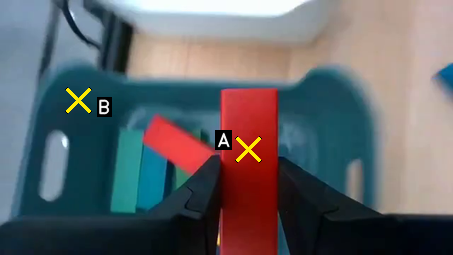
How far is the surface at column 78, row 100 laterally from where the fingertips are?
Left: 11.9 centimetres
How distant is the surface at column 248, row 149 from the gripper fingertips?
2.1 centimetres
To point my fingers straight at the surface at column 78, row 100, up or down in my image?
Up
